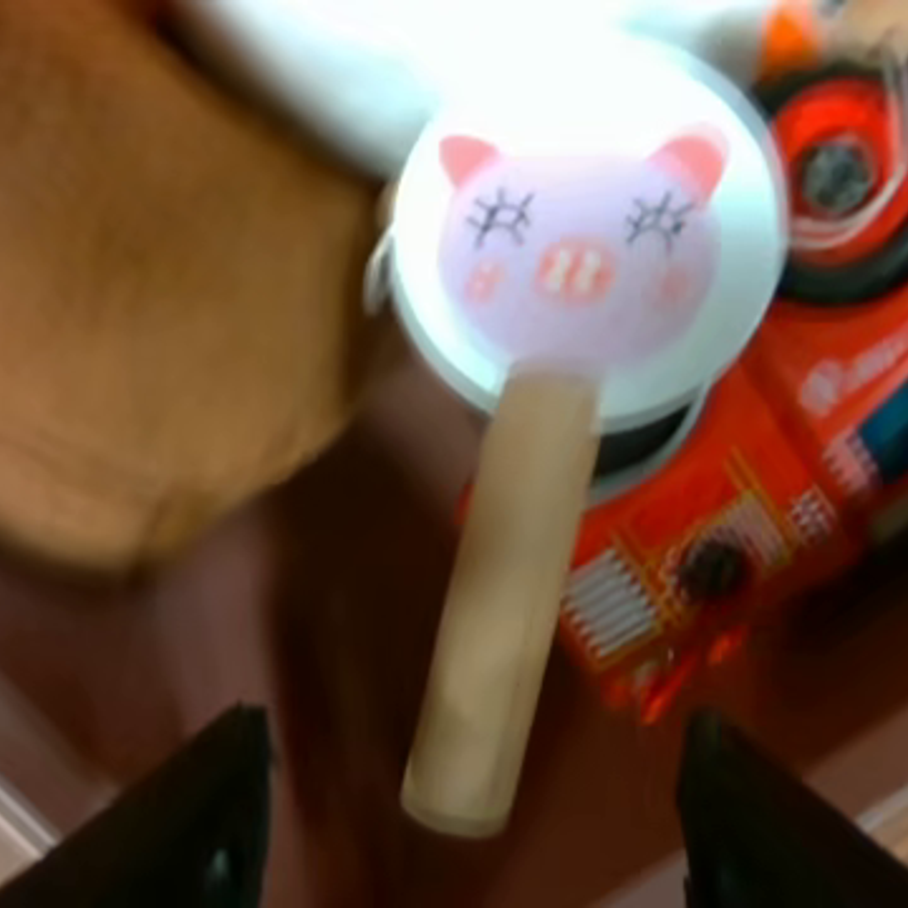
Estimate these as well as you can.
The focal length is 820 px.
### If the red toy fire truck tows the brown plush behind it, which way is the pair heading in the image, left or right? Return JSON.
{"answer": "right"}

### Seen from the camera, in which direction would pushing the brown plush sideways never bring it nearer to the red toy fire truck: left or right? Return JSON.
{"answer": "left"}

